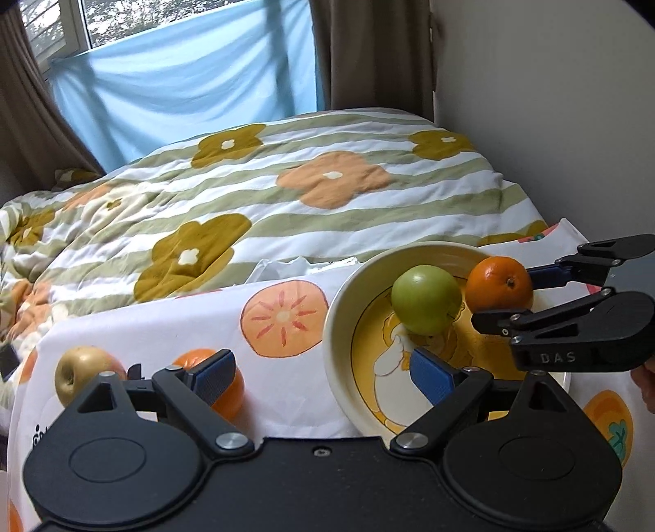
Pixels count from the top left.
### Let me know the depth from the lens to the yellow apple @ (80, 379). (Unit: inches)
7.0 inches.

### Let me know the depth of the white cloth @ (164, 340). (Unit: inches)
10.4 inches.

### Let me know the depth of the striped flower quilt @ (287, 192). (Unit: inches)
28.3 inches.

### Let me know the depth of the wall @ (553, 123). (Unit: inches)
23.0 inches.

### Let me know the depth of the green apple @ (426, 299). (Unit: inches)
8.3 inches.

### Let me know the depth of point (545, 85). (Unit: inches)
21.5 inches.

